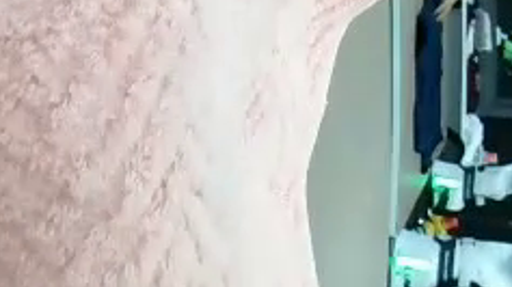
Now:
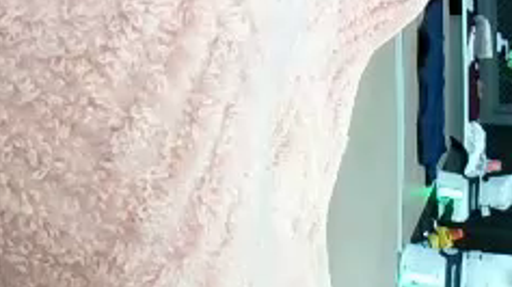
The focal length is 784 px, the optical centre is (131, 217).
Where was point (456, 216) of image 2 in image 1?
[451, 205]
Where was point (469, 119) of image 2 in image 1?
[467, 111]
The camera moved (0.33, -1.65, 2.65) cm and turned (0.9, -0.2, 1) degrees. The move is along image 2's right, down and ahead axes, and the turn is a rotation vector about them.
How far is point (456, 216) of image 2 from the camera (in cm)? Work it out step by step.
Match in image 1: (451, 205)
Lens distortion: too large to triangulate
Depth by eye ≈ 233.3 cm
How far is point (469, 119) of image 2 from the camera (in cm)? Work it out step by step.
Match in image 1: (467, 111)
Lens distortion: too large to triangulate
Depth by eye ≈ 375.9 cm
